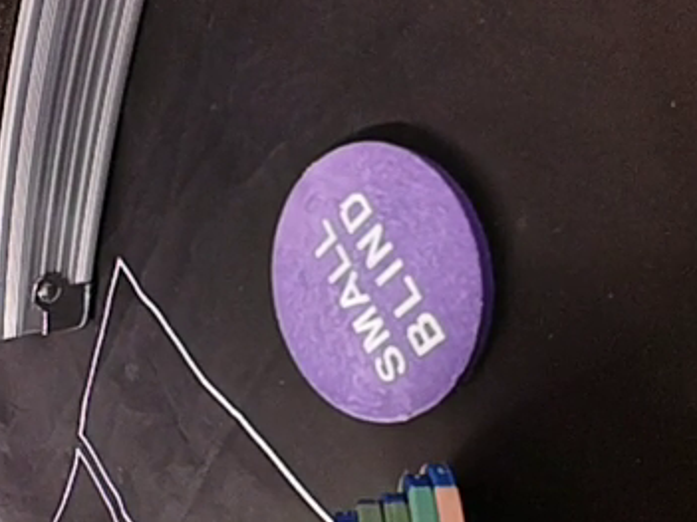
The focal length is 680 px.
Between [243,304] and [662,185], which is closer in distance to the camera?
[662,185]

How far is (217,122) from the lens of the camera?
0.464 ft

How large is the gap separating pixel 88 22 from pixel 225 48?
41mm

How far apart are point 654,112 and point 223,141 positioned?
0.089 metres

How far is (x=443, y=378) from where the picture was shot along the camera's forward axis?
10.2cm

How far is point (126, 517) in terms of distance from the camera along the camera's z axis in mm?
188

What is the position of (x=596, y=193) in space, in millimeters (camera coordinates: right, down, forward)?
(33, -9, 86)

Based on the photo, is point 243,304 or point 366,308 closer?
point 366,308

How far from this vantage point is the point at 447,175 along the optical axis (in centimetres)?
10.1

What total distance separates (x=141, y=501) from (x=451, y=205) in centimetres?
13.5

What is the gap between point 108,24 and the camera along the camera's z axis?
154mm

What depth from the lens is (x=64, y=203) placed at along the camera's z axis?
168 millimetres

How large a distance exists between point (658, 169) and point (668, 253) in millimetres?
11

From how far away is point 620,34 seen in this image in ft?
0.267

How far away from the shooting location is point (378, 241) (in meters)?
0.109

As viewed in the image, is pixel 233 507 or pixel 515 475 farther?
pixel 233 507

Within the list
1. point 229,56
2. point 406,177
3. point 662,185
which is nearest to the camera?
point 662,185

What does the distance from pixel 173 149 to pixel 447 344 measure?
85 mm

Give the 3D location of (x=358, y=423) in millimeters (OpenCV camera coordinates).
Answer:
(2, 29, 120)

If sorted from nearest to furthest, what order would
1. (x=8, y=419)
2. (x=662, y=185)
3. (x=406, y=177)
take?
(x=662, y=185), (x=406, y=177), (x=8, y=419)

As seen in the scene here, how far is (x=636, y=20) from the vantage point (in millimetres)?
79

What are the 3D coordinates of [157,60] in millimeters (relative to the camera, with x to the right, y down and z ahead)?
(-46, -49, 156)
